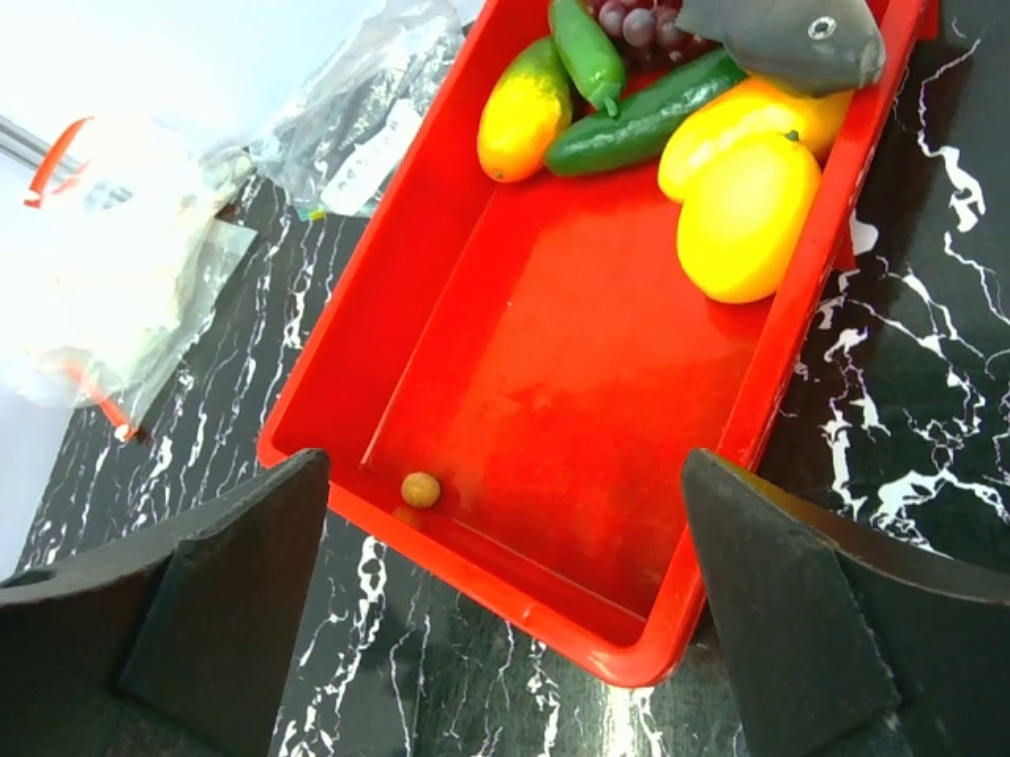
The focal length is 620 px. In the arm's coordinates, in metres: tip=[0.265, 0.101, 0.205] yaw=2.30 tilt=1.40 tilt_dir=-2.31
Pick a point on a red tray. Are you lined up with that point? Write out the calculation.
Red tray: pixel (516, 346)
Spot straight below the gripper: (668, 557)
Gap right in the picture ≈ -0.105 m
Gap up in the picture ≈ 0.165 m
Picture right, in the arm's axes = (cos(yaw), sin(yaw)) = (cos(2.30), sin(2.30)) = (-0.666, 0.746)
Picture up, in the arm's axes = (-sin(yaw), cos(yaw)) = (-0.746, -0.666)
Move = gap right * picture right + gap up * picture up = -0.105 * (-0.666, 0.746) + 0.165 * (-0.746, -0.666) = (-0.053, -0.188) m
New position = tip + move = (0.265, 0.101) + (-0.053, -0.188) = (0.212, -0.087) m
Length of the move = sqrt((-0.053)^2 + (-0.188)^2) = 0.195 m
Lined up (within 0.02 m)? 0.195 >= 0.02, so no
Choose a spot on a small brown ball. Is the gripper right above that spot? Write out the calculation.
Small brown ball: pixel (422, 489)
Spot straight below the gripper: (668, 557)
Gap right in the picture ≈ -0.165 m
Gap up in the picture ≈ 0.072 m
Picture right, in the arm's axes = (cos(yaw), sin(yaw)) = (cos(2.30), sin(2.30)) = (-0.666, 0.746)
Picture up, in the arm's axes = (-sin(yaw), cos(yaw)) = (-0.746, -0.666)
Move = gap right * picture right + gap up * picture up = -0.165 * (-0.666, 0.746) + 0.072 * (-0.746, -0.666) = (0.056, -0.171) m
New position = tip + move = (0.265, 0.101) + (0.056, -0.171) = (0.321, -0.070) m
Length of the move = sqrt(0.056^2 + (-0.171)^2) = 0.180 m
Lined up (within 0.02 m)? 0.180 >= 0.02, so no
